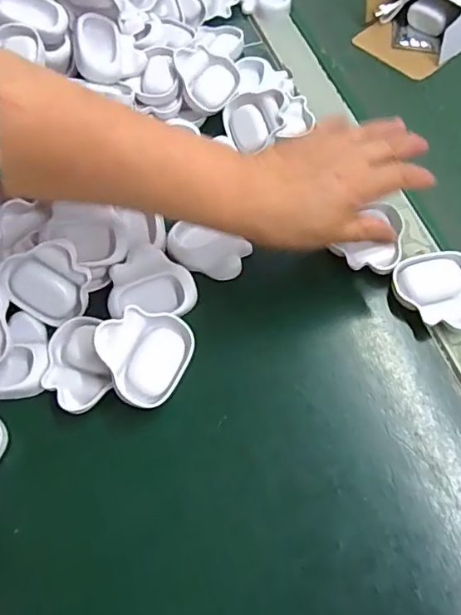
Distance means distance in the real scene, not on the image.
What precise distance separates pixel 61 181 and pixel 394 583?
29.7 centimetres

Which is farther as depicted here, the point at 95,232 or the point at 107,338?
the point at 95,232

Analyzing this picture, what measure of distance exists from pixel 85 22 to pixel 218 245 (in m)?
0.231

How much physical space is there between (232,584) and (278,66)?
451mm

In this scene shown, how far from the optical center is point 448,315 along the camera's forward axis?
1.224ft

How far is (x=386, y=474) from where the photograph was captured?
34.5 cm

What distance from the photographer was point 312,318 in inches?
15.71

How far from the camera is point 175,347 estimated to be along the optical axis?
0.381 metres

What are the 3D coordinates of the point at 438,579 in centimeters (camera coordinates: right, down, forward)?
(11.9, 15.1, 31.7)

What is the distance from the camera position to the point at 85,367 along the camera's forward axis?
385 mm

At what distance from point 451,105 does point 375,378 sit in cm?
29.9

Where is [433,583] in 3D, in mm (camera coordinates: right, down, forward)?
(116, 153, 317)

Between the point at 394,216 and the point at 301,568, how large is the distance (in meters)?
0.257

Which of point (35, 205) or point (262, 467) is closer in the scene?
point (262, 467)

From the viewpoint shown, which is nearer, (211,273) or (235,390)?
(235,390)

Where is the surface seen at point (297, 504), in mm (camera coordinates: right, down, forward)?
(43, 118, 347)

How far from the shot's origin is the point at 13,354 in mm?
392

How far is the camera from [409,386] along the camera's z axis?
14.49 inches

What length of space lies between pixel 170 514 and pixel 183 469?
0.088ft

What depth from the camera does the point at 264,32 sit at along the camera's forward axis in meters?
0.552

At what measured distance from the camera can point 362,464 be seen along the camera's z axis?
0.350 meters
